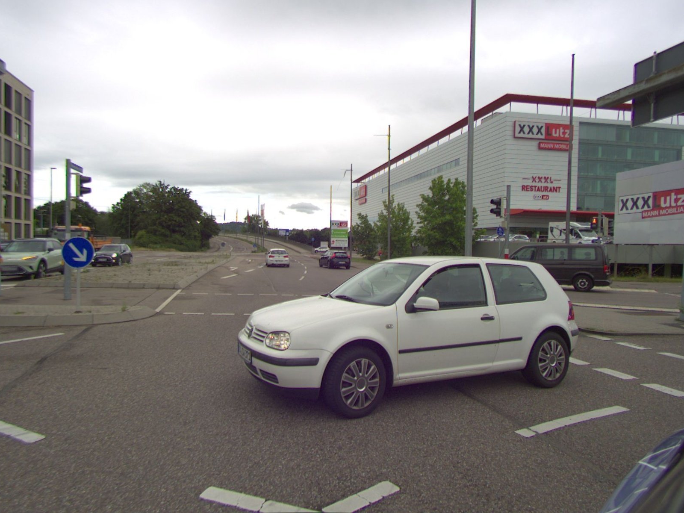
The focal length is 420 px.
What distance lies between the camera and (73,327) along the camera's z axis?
712cm

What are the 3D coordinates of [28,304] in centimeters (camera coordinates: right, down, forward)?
(-650, 95, 835)

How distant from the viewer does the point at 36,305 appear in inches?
326

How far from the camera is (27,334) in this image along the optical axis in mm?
6403

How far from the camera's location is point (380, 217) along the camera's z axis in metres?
51.1

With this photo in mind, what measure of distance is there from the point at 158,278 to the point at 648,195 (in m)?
26.3

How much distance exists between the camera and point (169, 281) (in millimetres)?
14677

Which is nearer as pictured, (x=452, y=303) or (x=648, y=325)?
(x=452, y=303)

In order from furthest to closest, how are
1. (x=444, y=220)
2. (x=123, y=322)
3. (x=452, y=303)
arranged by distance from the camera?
(x=444, y=220), (x=123, y=322), (x=452, y=303)

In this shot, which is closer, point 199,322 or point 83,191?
point 199,322

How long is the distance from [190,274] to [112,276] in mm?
3899

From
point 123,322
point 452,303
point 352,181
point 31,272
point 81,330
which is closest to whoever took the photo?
point 452,303

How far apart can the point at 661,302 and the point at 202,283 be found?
50.6ft

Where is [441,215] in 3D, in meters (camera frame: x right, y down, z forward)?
(8.45, -3.41, 37.09)

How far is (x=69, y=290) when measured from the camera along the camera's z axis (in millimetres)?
12230

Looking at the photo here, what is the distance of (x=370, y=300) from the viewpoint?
4313mm

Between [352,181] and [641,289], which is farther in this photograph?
[352,181]

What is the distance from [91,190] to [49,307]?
3600 millimetres

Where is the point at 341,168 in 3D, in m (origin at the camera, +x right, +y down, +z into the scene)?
(-0.12, -10.33, 51.50)

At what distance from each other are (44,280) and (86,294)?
3.34 m

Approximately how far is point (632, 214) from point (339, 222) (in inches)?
1838

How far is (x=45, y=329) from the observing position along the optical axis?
698 cm

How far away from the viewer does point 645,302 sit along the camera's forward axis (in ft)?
45.2
